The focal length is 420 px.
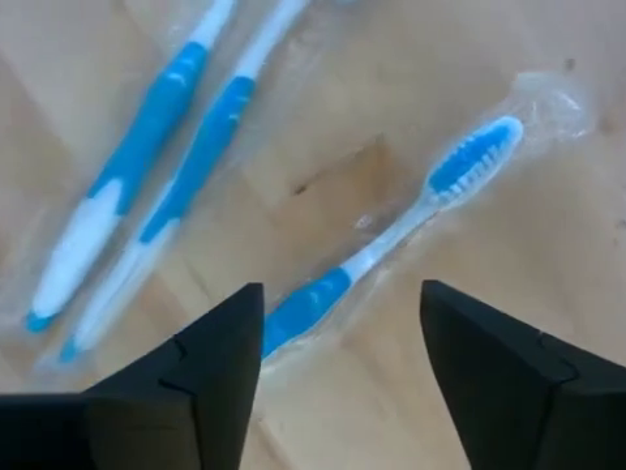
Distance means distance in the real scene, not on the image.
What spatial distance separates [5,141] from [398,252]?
0.461 ft

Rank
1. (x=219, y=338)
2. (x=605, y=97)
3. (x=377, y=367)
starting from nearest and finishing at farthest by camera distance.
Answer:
(x=219, y=338) → (x=605, y=97) → (x=377, y=367)

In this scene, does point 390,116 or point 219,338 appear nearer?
point 219,338

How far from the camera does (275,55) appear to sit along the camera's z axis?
0.420 feet

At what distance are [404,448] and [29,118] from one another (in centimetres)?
17.2

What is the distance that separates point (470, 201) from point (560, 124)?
0.106 feet

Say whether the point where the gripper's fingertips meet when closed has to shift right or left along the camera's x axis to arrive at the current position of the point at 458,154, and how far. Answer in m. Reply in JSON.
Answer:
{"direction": "right", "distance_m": 0.032}

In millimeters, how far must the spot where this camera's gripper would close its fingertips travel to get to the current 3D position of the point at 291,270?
35

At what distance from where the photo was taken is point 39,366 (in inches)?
6.27

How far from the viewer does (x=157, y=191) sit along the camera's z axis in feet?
0.46

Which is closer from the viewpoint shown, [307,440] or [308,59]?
[308,59]

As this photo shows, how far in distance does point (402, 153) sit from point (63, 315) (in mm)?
131

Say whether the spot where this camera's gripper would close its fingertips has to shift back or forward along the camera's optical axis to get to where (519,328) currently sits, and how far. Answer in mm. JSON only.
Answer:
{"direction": "back", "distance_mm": 31}

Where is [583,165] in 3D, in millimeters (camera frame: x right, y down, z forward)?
(78, -20, 121)

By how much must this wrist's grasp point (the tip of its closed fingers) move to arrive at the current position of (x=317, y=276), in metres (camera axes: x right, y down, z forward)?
(-0.009, -0.004, 0.029)

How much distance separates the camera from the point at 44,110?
0.469ft

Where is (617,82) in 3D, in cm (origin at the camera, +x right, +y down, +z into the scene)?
(8.4, -4.2, 11.6)

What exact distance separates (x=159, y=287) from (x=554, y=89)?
13.7 cm

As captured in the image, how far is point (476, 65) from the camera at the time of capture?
121 millimetres

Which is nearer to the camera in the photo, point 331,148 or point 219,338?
point 219,338

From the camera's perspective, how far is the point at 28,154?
0.481 ft

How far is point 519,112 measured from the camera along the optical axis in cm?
12.1

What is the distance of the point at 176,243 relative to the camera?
0.14 m

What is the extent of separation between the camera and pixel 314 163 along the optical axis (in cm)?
13.1

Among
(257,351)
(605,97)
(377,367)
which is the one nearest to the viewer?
(257,351)

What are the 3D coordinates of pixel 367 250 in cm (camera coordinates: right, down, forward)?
(1.7, 0.5, 13.3)
